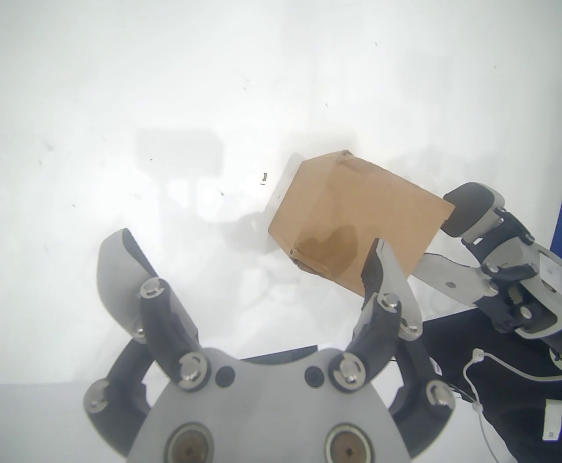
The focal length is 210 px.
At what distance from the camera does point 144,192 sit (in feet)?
0.61

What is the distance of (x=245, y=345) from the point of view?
0.25 metres

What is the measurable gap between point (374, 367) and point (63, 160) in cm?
25.8

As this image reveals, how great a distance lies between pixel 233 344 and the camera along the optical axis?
0.796ft

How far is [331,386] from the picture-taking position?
0.06 m

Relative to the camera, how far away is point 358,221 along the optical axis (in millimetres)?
128

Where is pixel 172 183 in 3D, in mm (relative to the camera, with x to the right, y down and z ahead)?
(-91, -44, 189)

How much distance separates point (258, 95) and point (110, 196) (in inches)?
6.33

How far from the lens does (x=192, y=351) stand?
6.6 centimetres

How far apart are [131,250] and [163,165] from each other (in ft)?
0.40

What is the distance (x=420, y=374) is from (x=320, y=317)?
0.20m

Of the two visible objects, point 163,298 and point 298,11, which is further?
point 298,11

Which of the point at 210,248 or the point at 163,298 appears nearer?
the point at 163,298

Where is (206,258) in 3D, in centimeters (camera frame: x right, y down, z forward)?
(-6.7, 2.8, 21.2)

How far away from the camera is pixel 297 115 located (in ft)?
0.65

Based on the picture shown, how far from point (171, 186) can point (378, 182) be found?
0.17 metres

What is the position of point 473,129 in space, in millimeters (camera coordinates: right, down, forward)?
(243, -124, 236)

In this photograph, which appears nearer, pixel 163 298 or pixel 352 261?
pixel 163 298

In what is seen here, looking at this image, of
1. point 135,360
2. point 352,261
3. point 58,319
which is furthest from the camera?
point 58,319

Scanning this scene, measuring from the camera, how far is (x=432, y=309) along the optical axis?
0.29 m

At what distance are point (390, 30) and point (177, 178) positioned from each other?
10.01 inches

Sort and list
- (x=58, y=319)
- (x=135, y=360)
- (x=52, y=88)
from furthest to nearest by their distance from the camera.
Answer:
(x=58, y=319) → (x=52, y=88) → (x=135, y=360)

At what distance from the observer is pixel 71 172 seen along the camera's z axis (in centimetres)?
17.2
